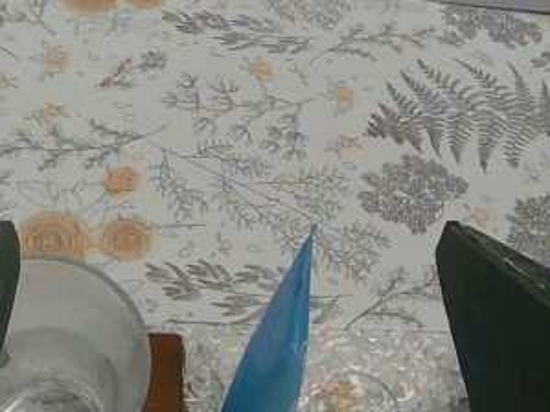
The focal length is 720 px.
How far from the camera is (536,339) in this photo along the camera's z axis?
107 millimetres

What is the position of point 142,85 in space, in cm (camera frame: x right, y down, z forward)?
(-8.7, -7.9, 46.7)

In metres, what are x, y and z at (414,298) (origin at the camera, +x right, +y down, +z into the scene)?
(0.079, 0.052, 0.420)

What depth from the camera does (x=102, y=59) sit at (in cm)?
47.3

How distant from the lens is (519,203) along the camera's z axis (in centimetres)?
47.1

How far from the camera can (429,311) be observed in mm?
417

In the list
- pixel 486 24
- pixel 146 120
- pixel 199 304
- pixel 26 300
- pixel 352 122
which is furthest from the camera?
pixel 486 24

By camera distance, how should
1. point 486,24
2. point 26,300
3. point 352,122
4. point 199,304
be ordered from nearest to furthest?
point 26,300 → point 199,304 → point 352,122 → point 486,24

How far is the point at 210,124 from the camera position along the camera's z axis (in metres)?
0.460

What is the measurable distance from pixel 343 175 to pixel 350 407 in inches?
5.70

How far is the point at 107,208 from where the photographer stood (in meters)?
0.413

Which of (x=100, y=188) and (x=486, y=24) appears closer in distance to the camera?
(x=100, y=188)

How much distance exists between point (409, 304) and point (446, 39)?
22.7 cm

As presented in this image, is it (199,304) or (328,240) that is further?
(328,240)

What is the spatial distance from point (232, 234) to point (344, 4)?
22.5cm

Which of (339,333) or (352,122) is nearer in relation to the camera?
(339,333)

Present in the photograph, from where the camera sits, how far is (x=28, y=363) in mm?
331

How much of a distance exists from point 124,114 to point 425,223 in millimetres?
200

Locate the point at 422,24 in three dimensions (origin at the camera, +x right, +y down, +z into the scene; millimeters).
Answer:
(112, -138, 548)

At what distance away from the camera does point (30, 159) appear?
0.421m

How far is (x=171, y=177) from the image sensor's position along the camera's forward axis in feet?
1.421

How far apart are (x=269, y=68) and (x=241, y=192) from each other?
10.5cm

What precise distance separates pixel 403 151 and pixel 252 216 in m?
0.116
